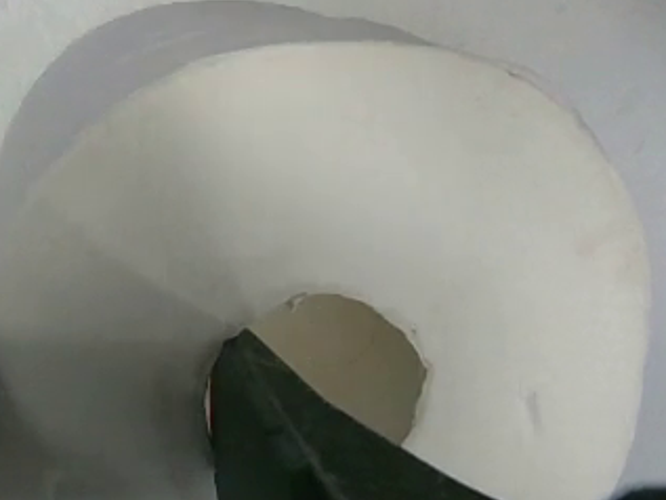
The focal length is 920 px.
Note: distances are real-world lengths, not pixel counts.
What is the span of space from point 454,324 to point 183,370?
0.041 meters

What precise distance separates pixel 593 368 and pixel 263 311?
5.3 centimetres

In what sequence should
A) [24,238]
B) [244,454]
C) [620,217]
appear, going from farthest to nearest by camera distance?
1. [620,217]
2. [24,238]
3. [244,454]

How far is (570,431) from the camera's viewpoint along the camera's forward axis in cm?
15.6

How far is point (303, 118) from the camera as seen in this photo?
0.414ft

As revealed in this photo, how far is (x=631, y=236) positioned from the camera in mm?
147

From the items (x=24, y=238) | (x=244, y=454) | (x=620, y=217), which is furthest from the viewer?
(x=620, y=217)

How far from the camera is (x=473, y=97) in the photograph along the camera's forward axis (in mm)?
132

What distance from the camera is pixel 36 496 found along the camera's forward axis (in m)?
0.135

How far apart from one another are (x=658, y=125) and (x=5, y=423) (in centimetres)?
28.7

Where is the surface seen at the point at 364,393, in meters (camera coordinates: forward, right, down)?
(0.150, 0.004, 0.023)

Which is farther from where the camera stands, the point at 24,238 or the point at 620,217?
the point at 620,217

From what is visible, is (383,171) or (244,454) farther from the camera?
(383,171)

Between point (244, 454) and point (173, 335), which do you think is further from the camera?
point (173, 335)

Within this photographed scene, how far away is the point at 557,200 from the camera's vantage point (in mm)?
140

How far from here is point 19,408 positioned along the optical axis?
0.129 metres

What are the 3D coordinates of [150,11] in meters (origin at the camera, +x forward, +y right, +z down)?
(0.296, -0.060, -0.079)

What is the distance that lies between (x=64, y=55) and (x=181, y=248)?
0.187 m

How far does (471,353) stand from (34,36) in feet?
0.673

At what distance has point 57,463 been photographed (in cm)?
13.3

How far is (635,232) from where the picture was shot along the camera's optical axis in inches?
5.82

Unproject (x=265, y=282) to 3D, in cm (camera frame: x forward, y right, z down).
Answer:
(13.2, -1.0, 0.5)
